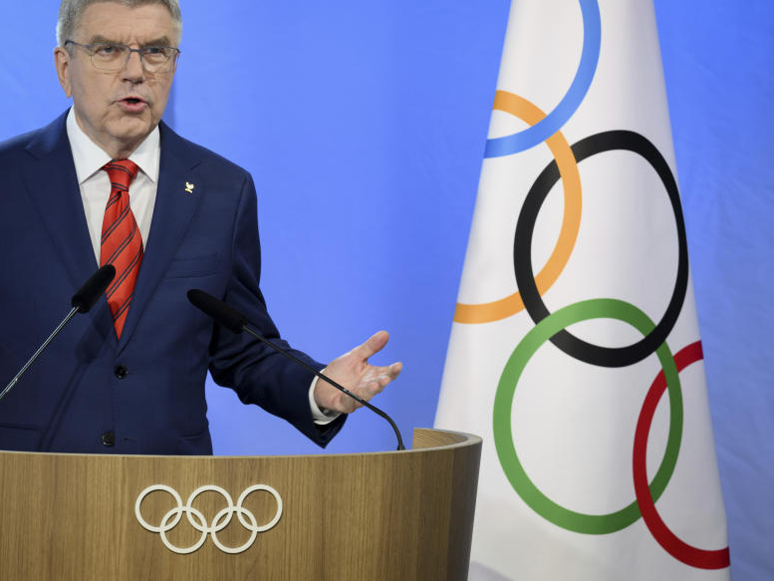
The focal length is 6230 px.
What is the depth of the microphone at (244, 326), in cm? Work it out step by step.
Edge pixels: (190, 290), (403, 441)
Actual span across the view: about 32.3 cm
Apparent span = sqrt((403 - 190)^2 + (441 - 290)^2) = 261 px
Depth = focal length * actual span / apparent span = 6230 * 32.3 / 261 = 771.0 cm
